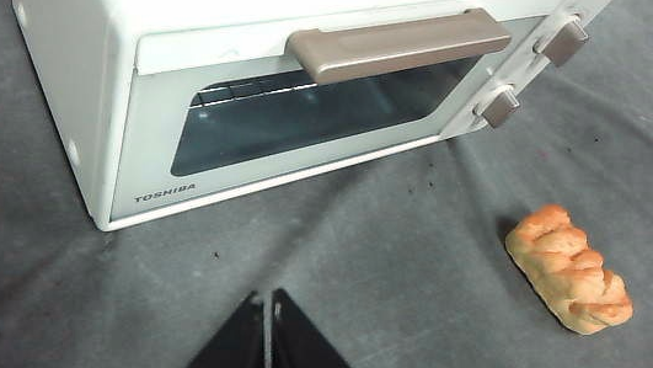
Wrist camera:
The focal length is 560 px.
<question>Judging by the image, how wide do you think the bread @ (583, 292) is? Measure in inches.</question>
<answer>About 2.2 inches</answer>
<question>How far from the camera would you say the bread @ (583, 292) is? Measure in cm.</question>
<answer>About 43.0 centimeters</answer>
